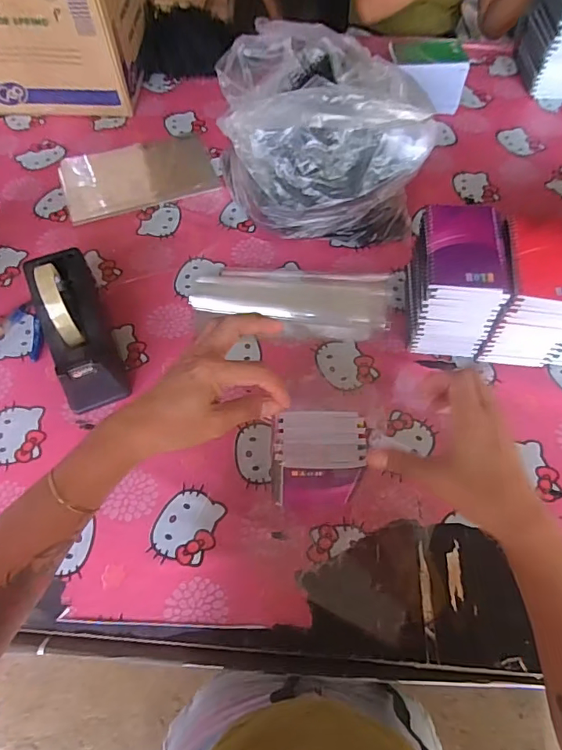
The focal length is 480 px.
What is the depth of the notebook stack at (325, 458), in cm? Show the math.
Endpoints: (272, 458), (366, 458)
True size ~ 10.2 cm
Apparent size = 366 - 272 = 94 px
Depth = focal length * true size / apparent size = 480 * 10.2 / 94 = 52.1 cm
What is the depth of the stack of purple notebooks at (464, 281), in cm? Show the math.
Endpoints: (458, 206), (458, 357)
True size ~ 19.6 cm
Apparent size = 357 - 206 = 151 px
Depth = focal length * true size / apparent size = 480 * 19.6 / 151 = 62.3 cm
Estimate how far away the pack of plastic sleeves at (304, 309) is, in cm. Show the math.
Endpoints: (188, 297), (393, 307)
True size ~ 31.1 cm
Apparent size = sqrt((393 - 188)**2 + (307 - 297)**2) = 205 px
Depth = focal length * true size / apparent size = 480 * 31.1 / 205 = 72.8 cm
